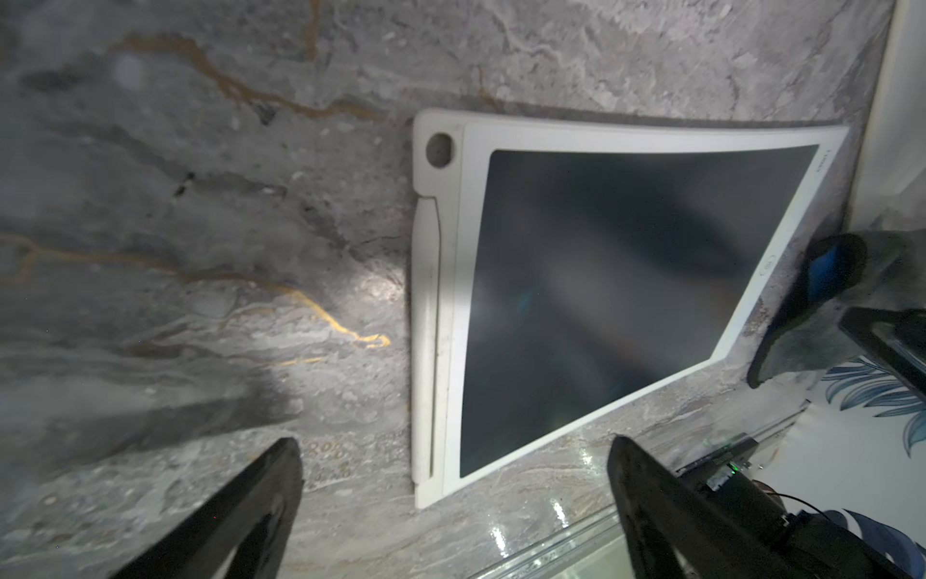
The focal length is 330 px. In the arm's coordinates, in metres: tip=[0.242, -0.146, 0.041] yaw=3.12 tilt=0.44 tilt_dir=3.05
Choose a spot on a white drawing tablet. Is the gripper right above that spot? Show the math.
White drawing tablet: at (599, 242)
Where the gripper would land: (421, 382)
Gap right in the picture ≈ 0.078 m
Gap up in the picture ≈ 0.038 m
Picture right, in the arm's axes = (cos(yaw), sin(yaw)) = (cos(3.12), sin(3.12)) = (-1.000, 0.022)
Picture up, in the arm's axes = (-sin(yaw), cos(yaw)) = (-0.022, -1.000)
Move = gap right · picture right + gap up · picture up = 0.078 · (-1.000, 0.022) + 0.038 · (-0.022, -1.000) = (-0.079, -0.036) m
New position = tip + move = (0.242, -0.146) + (-0.079, -0.036) = (0.163, -0.182) m
Distance to move = √((-0.079)² + (-0.036)²) = 0.087 m
Lined up (within 0.02 m)? 0.087 ≥ 0.02, so no
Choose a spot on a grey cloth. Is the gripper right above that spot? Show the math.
Grey cloth: at (808, 344)
Where the gripper would land: (421, 382)
Gap right in the picture ≈ 0.348 m
Gap up in the picture ≈ -0.099 m (measured parallel to the ground, though from here the point appears above the landing spot)
Picture right, in the arm's axes = (cos(yaw), sin(yaw)) = (cos(3.12), sin(3.12)) = (-1.000, 0.022)
Picture up, in the arm's axes = (-sin(yaw), cos(yaw)) = (-0.022, -1.000)
Move = gap right · picture right + gap up · picture up = 0.348 · (-1.000, 0.022) + (-0.099) · (-0.022, -1.000) = (-0.346, 0.107) m
New position = tip + move = (0.242, -0.146) + (-0.346, 0.107) = (-0.104, -0.039) m
Distance to move = √((-0.346)² + 0.107²) = 0.362 m
Lined up (within 0.02 m)? 0.362 ≥ 0.02, so no
